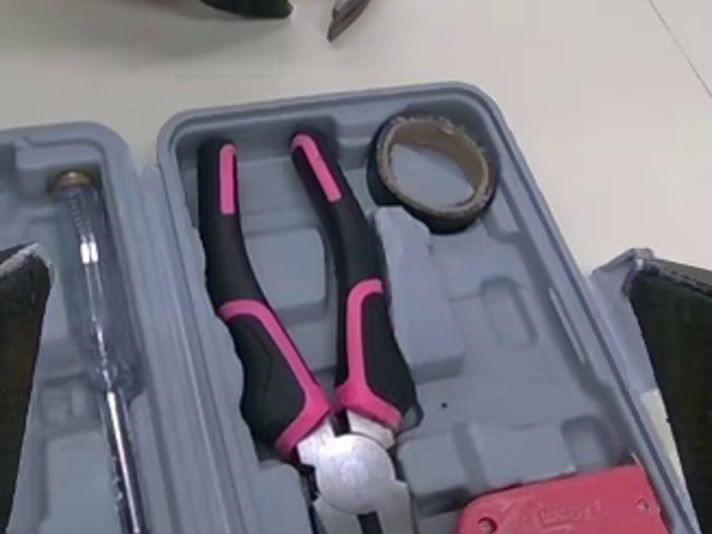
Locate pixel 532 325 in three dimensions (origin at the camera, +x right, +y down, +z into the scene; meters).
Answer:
(0.053, 0.018, 0.265)

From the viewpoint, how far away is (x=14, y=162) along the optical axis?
250 millimetres

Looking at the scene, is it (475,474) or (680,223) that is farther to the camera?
(680,223)

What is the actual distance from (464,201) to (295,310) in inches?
2.79

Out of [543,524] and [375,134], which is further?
[375,134]

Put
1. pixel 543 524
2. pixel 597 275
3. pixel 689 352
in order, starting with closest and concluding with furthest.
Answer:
1. pixel 689 352
2. pixel 543 524
3. pixel 597 275

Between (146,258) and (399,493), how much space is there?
0.094 meters

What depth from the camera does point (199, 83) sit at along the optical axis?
294 mm

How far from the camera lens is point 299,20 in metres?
0.320

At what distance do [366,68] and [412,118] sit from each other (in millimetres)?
39

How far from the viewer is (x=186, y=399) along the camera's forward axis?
222 mm

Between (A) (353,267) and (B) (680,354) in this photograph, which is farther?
(A) (353,267)

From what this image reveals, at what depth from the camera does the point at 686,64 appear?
0.357 metres

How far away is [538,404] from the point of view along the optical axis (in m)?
0.253

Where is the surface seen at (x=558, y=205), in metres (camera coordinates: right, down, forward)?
(0.070, -0.021, 0.304)

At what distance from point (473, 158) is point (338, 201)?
5.4cm

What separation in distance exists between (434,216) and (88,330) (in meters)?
0.112

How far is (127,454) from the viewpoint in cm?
21.6

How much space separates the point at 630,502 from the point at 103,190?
0.172 metres

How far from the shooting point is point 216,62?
30.0cm

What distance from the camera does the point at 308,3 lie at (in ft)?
1.068

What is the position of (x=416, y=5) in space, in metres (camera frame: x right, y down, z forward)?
(0.024, -0.104, 0.337)

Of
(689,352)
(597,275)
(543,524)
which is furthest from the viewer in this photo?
(597,275)
